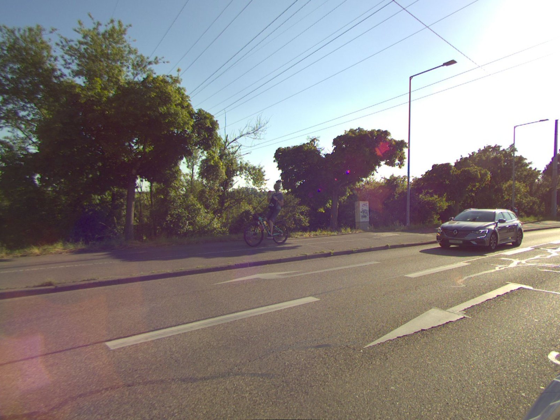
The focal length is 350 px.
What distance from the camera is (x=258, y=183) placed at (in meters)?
19.1

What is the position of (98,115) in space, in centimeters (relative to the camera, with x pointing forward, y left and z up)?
(865, 449, 226)

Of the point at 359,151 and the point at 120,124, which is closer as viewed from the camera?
the point at 120,124

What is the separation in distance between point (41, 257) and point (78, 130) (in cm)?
311

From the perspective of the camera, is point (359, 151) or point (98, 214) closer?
point (98, 214)

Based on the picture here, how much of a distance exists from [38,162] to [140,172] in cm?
260

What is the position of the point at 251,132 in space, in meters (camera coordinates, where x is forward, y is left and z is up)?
(16.12, 1.30, 3.46)

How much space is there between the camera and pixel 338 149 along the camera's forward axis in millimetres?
15233

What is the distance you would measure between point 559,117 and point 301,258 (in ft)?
151

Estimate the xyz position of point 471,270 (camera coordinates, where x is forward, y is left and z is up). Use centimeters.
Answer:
(805, -448, -135)

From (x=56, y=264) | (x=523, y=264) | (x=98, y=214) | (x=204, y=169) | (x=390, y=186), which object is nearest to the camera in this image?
(x=56, y=264)

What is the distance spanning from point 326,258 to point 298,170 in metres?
7.07

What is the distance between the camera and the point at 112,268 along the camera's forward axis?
7.26 metres

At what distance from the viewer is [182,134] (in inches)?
392

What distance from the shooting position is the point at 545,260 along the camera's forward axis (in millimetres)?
9580

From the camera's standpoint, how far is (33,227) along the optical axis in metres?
12.6

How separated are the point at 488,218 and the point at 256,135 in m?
9.93

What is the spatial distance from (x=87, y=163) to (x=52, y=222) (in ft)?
16.0

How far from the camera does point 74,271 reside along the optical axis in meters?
6.93

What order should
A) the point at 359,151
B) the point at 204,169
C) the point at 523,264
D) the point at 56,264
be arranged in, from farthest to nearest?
1. the point at 204,169
2. the point at 359,151
3. the point at 523,264
4. the point at 56,264

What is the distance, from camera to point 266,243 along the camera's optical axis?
11370 millimetres

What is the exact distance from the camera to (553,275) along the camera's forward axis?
7433mm

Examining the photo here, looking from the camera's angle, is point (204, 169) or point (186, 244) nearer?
point (186, 244)
